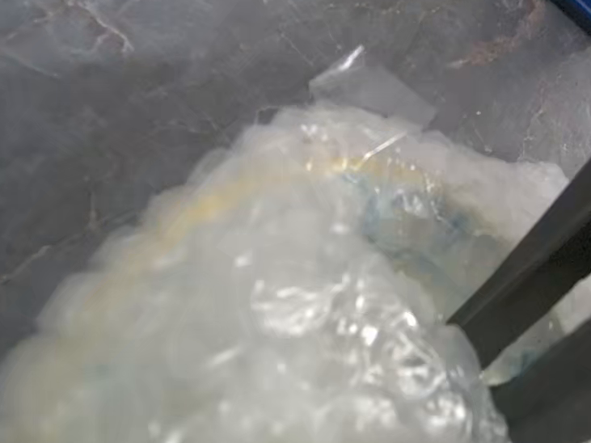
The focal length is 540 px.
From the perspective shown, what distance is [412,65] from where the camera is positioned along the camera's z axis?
206mm

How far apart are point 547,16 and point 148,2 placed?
203 millimetres

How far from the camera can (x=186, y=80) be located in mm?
162

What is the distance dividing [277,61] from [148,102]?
0.04 meters

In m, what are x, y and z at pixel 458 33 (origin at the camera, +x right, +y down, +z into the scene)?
(0.070, -0.075, 0.225)

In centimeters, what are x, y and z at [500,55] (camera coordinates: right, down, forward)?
(9.4, -7.1, 23.7)

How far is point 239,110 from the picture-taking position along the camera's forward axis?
0.17 metres

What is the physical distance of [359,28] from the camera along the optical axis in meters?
0.20

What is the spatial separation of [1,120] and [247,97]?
58 mm

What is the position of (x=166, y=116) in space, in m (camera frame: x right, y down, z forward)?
(-0.030, -0.025, 0.156)

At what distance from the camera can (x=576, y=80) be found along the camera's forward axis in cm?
26.3

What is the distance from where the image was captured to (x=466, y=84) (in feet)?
0.72

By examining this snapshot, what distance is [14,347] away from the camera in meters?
0.13

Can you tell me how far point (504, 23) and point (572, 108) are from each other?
0.05 metres

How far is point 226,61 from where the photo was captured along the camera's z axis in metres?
0.17

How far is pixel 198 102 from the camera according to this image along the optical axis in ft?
0.53

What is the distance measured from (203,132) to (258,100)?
0.066ft

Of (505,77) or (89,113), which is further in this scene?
(505,77)
